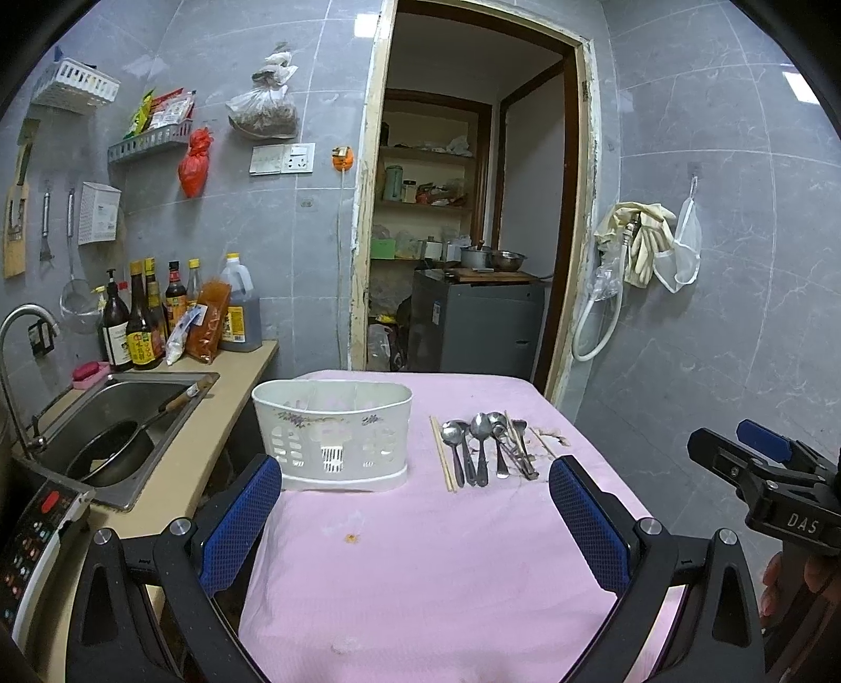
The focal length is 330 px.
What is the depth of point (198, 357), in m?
0.665
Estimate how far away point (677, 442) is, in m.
0.665
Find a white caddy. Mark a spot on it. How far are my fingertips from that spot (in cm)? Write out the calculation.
Where the fingertips would meet: at (414, 450), depth ≈ 13.1 cm
White caddy: at (331, 434), depth ≈ 34.0 cm
Ahead = object depth - fingertip depth = 34.0 - 13.1 = 20.9 cm
Right of the fingertips ≈ -9.1 cm
Down from the fingertips ≈ 3.9 cm
Total distance = sqrt(ahead^2 + right^2 + down^2) = sqrt(20.9^2 + (-9.1)^2 + 3.9^2) = 23.1 cm
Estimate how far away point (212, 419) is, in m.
0.467
